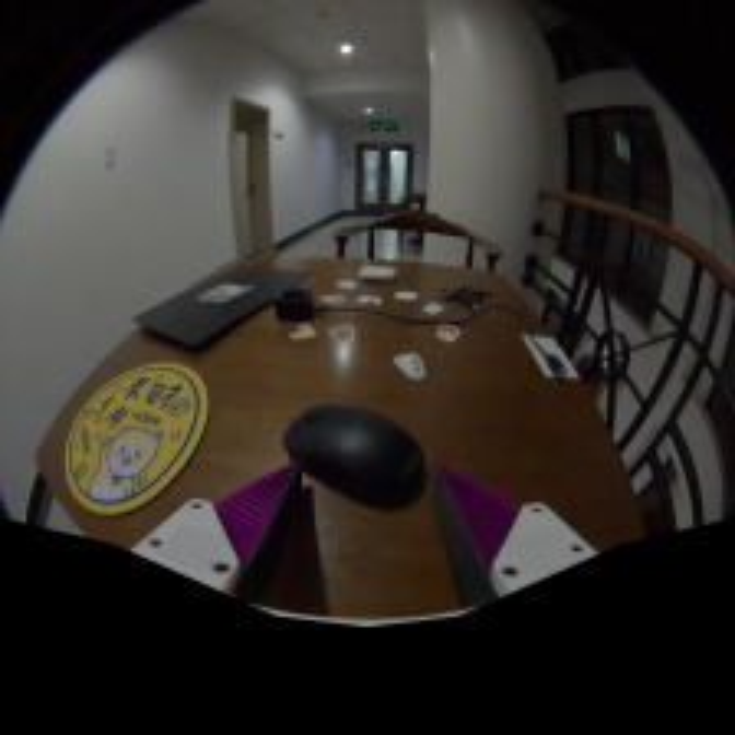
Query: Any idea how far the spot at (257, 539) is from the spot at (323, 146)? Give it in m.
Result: approximately 5.899 m
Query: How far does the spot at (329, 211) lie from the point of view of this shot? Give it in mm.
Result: approximately 5430 mm
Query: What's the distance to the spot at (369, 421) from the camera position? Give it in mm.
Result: approximately 202 mm
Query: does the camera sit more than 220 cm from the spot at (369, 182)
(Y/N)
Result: Y
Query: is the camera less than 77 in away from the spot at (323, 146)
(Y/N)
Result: N
